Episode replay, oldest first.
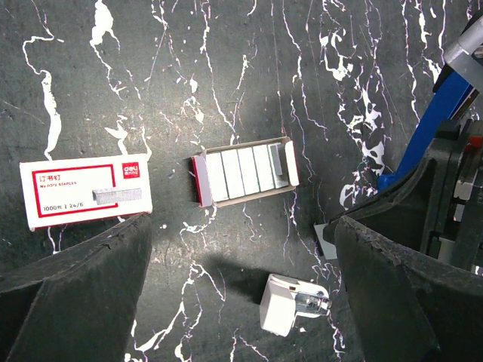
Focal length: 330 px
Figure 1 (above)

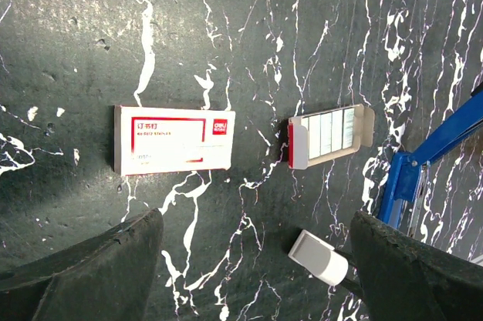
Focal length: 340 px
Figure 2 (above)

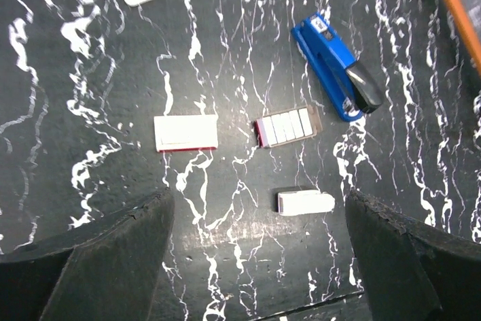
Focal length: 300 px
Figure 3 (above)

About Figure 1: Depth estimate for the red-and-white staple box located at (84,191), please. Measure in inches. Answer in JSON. {"estimate_in": 8}
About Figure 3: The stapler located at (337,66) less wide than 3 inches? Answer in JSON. {"estimate": true}
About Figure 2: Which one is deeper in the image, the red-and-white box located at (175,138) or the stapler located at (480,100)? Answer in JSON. {"estimate": "stapler"}
